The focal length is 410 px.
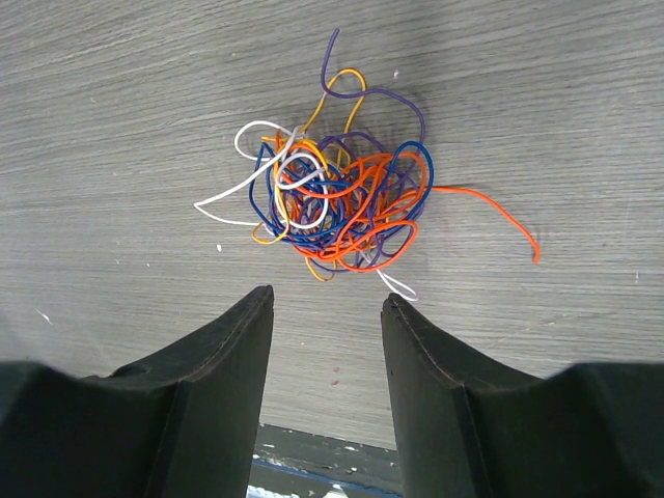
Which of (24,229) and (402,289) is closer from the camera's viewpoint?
(402,289)

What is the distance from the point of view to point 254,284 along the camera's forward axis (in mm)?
303

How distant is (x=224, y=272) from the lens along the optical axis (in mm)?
308

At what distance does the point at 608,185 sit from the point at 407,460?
0.168 meters

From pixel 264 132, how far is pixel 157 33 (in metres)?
0.084

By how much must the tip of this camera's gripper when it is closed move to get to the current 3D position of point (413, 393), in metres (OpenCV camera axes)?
(0.020, 0.014, -0.060)

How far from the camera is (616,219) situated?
0.647 ft

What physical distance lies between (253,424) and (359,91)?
16.7 cm

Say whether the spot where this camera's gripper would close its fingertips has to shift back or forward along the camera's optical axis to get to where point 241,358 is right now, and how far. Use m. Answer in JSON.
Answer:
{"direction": "back", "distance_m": 0.051}

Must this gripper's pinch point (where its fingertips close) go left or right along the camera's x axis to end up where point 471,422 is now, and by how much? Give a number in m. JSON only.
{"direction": "right", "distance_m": 0.021}

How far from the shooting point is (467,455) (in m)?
0.061

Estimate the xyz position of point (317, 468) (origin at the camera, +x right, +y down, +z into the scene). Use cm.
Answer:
(-1.5, 21.1, 38.8)

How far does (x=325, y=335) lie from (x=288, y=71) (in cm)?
18.2

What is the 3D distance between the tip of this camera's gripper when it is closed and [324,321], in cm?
15.1

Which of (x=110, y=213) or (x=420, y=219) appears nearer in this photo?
(x=420, y=219)

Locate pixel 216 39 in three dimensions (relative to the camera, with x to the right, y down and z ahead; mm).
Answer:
(-65, -116, 225)

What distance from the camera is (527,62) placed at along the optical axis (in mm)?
180

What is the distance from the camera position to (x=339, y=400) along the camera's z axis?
1.086 ft

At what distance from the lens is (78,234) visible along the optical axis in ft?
1.145

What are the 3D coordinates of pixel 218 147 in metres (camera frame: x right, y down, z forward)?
(-0.073, -0.064, 0.257)

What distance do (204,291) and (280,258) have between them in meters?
0.084

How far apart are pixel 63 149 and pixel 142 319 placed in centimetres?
15.8

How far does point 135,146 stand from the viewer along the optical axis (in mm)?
280

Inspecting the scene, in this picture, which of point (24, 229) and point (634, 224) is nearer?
point (634, 224)

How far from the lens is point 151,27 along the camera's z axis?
23.4 cm

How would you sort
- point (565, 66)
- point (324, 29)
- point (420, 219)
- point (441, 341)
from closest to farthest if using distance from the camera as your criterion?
1. point (441, 341)
2. point (565, 66)
3. point (324, 29)
4. point (420, 219)

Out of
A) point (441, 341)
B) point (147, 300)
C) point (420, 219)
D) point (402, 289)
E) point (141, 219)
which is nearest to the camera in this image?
point (441, 341)
